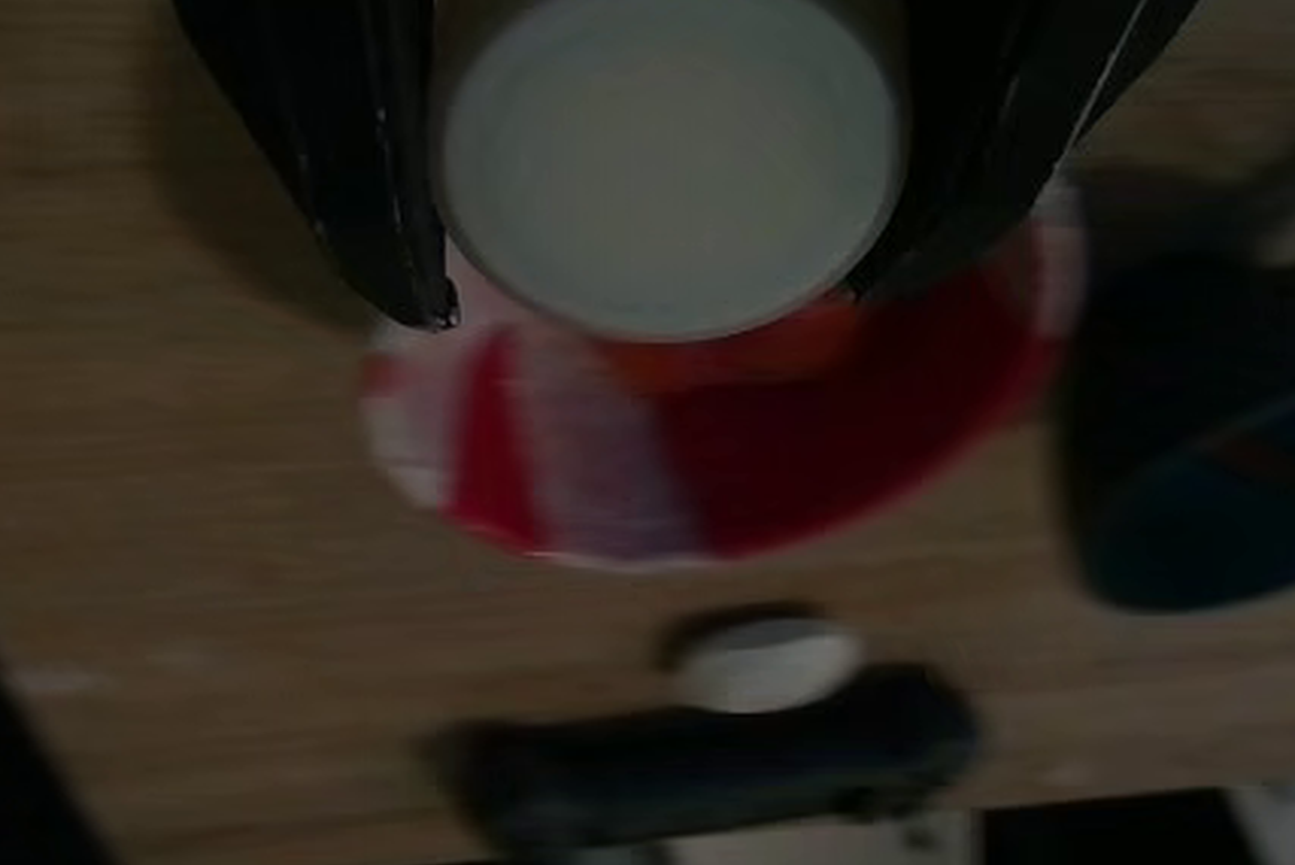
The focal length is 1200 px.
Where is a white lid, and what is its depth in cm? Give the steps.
Position in the image: (671, 144)
Endpoints: (441, 151), (899, 151)
Size in pixels = 899 - 441 = 458 px
Actual size ≈ 3.2 cm
Distance = focal length · actual size / size in pixels = 1200 · 3.2 / 458 = 8.4 cm
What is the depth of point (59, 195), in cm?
27.4
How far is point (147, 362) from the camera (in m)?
0.320
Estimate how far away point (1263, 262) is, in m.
0.317
